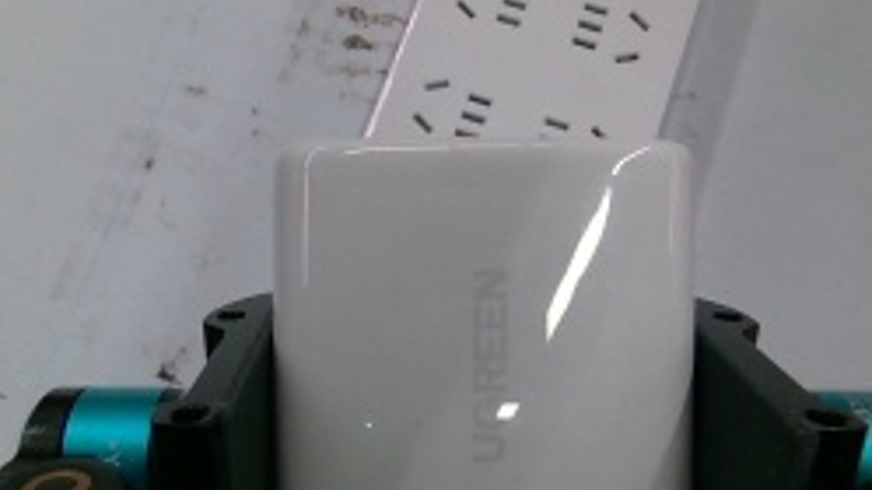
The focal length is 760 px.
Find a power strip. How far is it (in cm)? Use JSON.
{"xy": [544, 43], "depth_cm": 24.2}
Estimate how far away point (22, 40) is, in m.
0.28
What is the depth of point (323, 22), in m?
0.28
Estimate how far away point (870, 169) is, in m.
0.26
